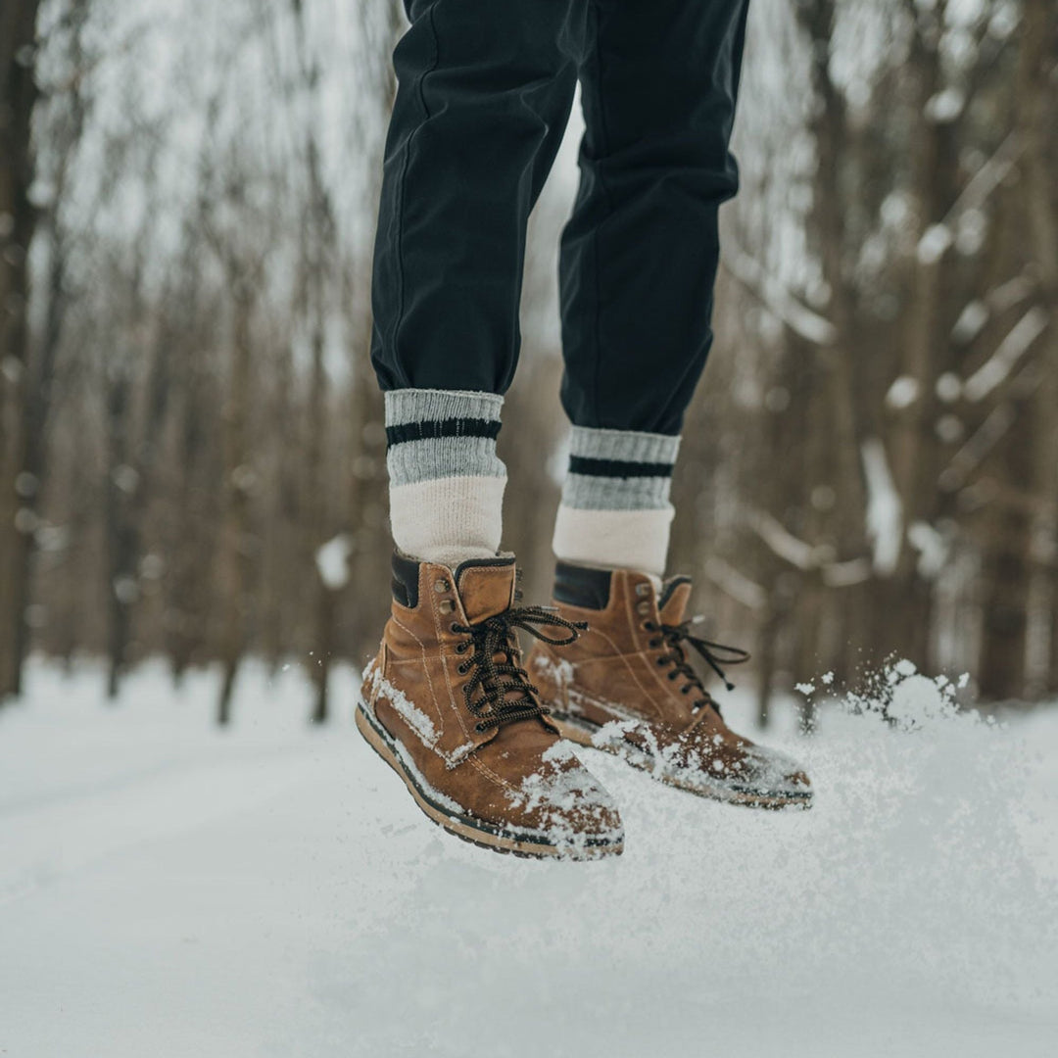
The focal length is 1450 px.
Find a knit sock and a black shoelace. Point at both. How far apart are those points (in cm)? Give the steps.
Knit sock: pixel (445, 474), depth ~ 128.6 cm
Black shoelace: pixel (505, 671), depth ~ 130.2 cm
Offset in the image plane ~ 18.5 cm
Depth offset = 130.2 - 128.6 = 1.6 cm
Distance = sqrt(offset in the image plane**2 + depth offset**2) = sqrt(18.5**2 + 1.6**2) = 18.6 cm
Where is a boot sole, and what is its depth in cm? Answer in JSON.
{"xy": [468, 821], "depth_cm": 121.1}
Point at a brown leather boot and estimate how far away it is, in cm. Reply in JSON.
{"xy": [478, 716], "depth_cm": 126.8}
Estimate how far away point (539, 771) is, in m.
1.223
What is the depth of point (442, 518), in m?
1.299
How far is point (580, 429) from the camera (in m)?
1.506
